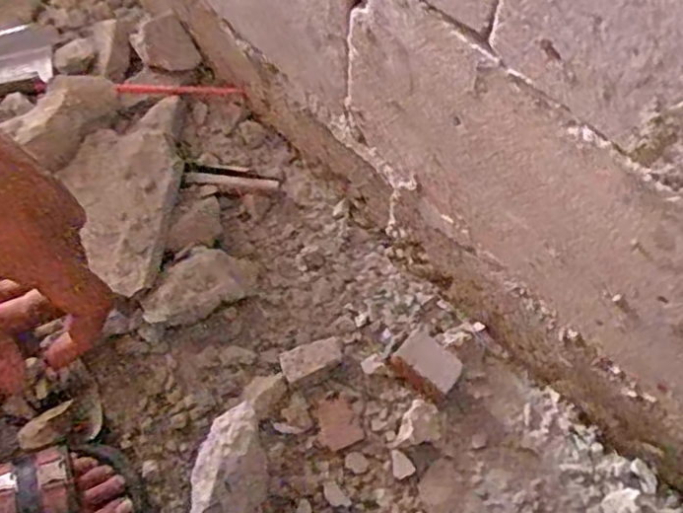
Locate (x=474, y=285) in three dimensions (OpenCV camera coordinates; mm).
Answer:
(132, 29, 644)

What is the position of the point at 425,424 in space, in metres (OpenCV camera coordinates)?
(0.085, 0.170, 0.659)

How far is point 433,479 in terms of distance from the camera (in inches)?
25.68

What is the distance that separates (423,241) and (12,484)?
45.3 centimetres

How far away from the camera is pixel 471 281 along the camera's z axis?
64.7 centimetres

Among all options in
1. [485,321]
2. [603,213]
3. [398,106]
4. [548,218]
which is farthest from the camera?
[485,321]

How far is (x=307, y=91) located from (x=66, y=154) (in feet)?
0.964

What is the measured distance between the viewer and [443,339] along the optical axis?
0.705 meters

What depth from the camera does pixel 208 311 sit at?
71.8 cm

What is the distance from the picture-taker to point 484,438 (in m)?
0.669

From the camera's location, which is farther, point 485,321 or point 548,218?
point 485,321

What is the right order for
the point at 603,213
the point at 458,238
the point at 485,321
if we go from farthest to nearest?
the point at 485,321
the point at 458,238
the point at 603,213

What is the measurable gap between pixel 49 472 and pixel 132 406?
100 mm

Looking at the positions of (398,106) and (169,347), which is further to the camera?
(169,347)

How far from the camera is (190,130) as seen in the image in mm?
808

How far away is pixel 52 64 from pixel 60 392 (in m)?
0.409

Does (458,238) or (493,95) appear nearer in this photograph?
(493,95)

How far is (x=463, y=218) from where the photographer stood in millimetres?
573

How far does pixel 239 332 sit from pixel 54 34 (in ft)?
1.581

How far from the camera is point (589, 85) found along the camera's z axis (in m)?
0.371

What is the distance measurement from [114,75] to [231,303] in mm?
337

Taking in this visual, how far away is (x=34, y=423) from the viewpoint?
2.167 feet

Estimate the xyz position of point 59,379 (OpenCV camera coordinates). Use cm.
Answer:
(-29.4, 12.8, 67.9)
